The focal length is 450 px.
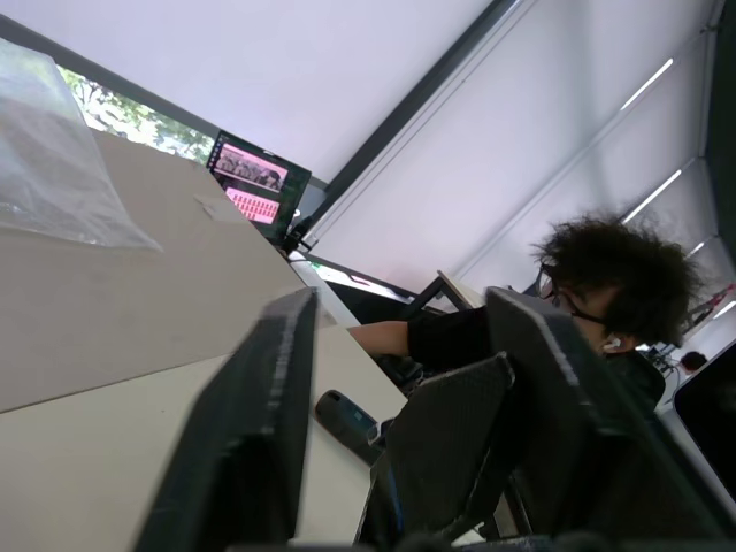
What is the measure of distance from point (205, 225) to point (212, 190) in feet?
0.578

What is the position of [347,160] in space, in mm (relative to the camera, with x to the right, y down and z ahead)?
(-56, -318, 1283)

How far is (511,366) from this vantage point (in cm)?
7.8

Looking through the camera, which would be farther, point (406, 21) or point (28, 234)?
point (406, 21)

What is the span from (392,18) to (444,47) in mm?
238

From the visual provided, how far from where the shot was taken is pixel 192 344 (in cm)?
40.2

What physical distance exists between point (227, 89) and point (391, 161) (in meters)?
0.585

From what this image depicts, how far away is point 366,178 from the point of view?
133.8cm

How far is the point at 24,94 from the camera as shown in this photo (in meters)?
0.414

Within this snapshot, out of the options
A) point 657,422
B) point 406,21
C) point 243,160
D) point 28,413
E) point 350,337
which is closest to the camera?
point 657,422

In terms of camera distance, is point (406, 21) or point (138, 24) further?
point (406, 21)

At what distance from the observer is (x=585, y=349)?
0.069 metres

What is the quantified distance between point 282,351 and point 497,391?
3.6cm

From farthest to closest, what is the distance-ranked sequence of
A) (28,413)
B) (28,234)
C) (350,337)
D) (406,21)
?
(406,21), (350,337), (28,234), (28,413)

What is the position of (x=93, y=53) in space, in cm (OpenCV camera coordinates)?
(-41.5, -33.2, 67.8)

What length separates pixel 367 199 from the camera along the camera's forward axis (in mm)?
1402

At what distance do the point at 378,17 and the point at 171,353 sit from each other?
929 mm

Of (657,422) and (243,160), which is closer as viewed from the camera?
(657,422)

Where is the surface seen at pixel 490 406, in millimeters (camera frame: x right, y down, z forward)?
(20, 22, 74)

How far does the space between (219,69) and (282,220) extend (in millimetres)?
326

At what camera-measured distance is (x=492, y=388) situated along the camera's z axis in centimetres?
7.5

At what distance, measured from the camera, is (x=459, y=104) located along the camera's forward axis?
4.464ft

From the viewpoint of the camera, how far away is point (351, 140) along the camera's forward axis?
1.235 m
